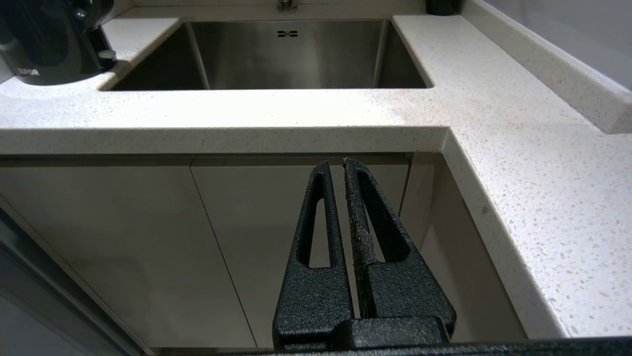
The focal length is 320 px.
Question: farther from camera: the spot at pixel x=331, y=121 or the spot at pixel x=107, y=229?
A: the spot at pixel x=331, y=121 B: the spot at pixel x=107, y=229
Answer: B

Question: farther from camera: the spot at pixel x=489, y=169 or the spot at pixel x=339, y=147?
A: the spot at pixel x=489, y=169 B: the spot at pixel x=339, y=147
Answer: B

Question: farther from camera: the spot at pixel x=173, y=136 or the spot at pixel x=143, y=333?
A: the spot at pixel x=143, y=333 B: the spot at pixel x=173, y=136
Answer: A

